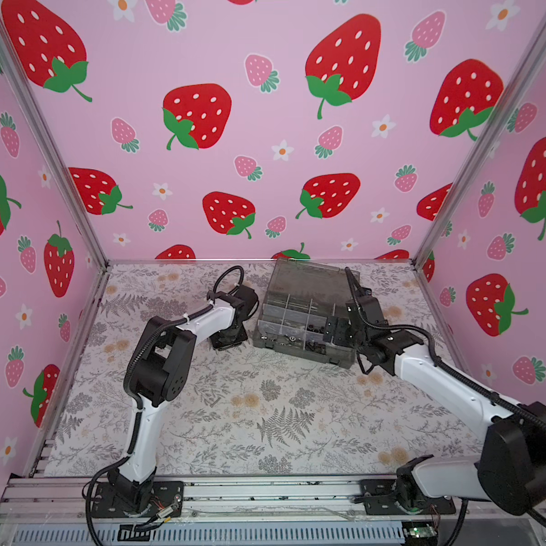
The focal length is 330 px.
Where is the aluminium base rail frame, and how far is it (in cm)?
(265, 511), 74.4 cm
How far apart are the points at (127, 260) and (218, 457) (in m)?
0.790
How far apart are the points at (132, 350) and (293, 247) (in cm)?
66.4
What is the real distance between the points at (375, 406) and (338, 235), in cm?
59.2
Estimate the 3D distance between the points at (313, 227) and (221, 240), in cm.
32.6
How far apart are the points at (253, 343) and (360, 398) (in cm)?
33.3
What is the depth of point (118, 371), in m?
0.962
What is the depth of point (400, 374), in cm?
59.3
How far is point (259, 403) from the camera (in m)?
0.902
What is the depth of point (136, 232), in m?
1.171
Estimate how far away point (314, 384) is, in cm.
93.5
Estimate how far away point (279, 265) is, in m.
1.224
